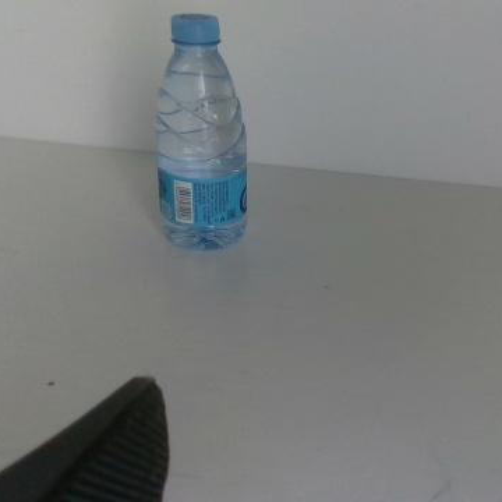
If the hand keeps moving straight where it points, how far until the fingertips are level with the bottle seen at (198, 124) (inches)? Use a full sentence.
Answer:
Looking down the gripper's axis, the fingertips are behind the bottle seen at (198, 124) by 13.8 inches.
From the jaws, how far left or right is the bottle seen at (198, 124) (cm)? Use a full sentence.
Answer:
The TCP must translate sideways to align with the bottle seen at (198, 124), by 9.9 centimeters left.
